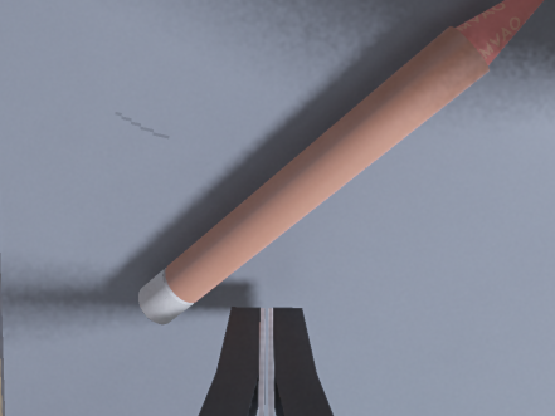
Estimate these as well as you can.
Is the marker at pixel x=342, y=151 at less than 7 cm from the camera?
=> No
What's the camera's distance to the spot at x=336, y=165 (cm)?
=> 9.9 cm
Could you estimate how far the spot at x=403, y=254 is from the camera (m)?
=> 0.126 m
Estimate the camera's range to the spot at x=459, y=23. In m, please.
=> 0.097 m
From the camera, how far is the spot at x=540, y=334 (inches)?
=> 5.6 in
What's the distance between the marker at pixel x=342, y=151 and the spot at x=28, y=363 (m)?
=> 0.119 m
